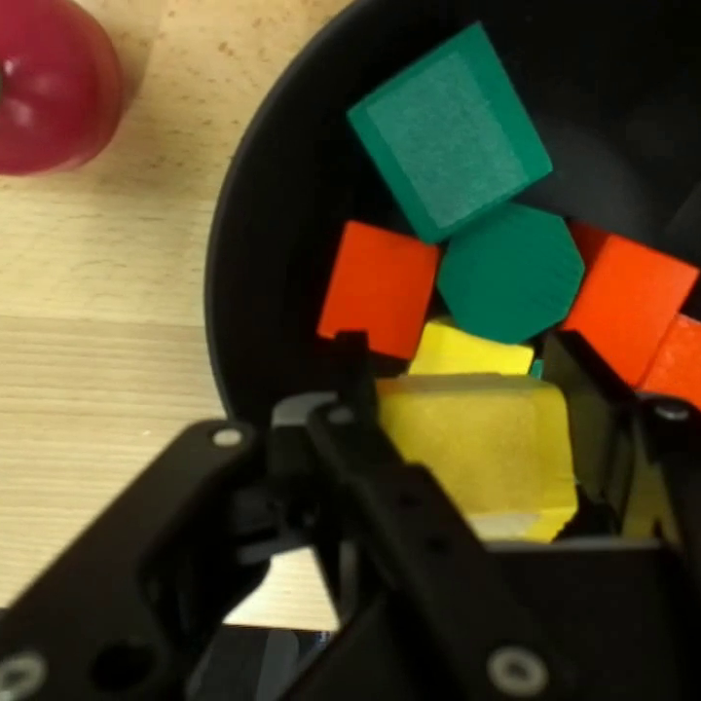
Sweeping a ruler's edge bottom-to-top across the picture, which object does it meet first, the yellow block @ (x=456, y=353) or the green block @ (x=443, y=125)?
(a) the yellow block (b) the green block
(a)
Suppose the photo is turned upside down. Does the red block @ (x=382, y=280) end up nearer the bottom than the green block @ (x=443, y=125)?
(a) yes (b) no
(b)
